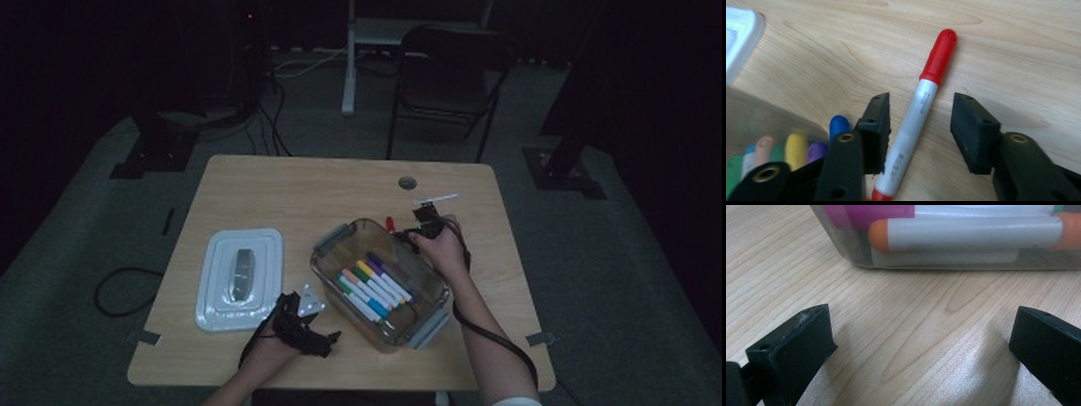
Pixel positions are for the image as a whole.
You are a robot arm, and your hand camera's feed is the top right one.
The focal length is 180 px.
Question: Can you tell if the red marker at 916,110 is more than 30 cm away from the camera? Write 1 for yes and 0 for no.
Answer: 0

